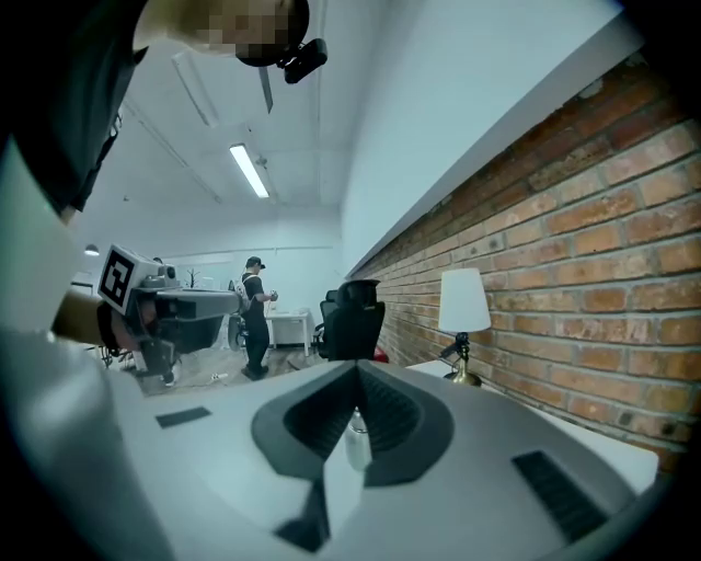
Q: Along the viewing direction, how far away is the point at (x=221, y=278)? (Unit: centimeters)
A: Around 305 cm.
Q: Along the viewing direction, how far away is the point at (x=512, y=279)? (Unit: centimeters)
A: Around 38 cm.
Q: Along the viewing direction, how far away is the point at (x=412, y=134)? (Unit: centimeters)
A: Around 57 cm.
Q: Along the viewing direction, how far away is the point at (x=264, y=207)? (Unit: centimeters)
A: Around 335 cm.
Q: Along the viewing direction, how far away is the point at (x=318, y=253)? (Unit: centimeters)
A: Around 359 cm.
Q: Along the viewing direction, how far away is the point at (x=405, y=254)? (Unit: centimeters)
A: Around 106 cm.
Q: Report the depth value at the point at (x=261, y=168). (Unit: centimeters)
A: I'd say 215 cm.
